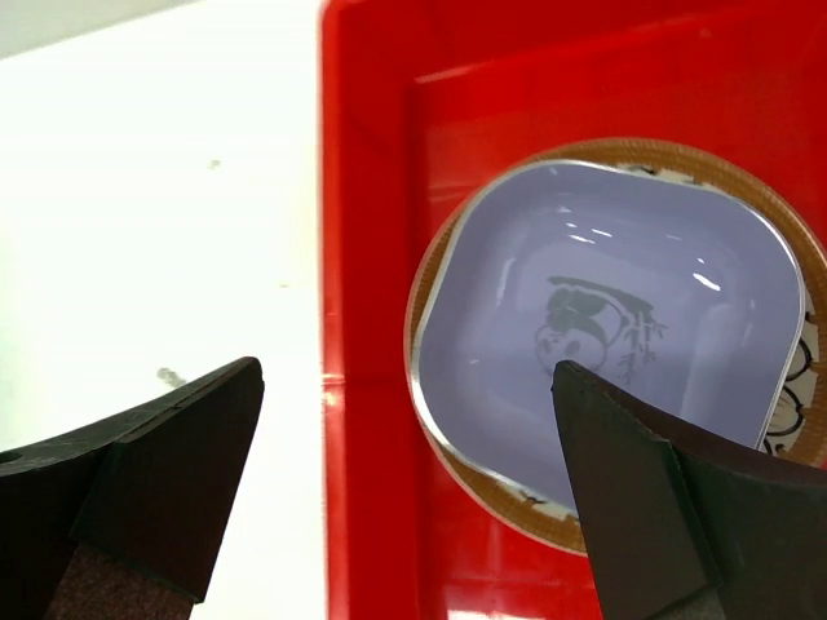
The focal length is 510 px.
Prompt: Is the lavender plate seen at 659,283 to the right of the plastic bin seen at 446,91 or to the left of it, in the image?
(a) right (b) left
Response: (a)

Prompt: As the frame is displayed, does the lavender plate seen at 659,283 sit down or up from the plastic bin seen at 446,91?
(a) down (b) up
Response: (a)

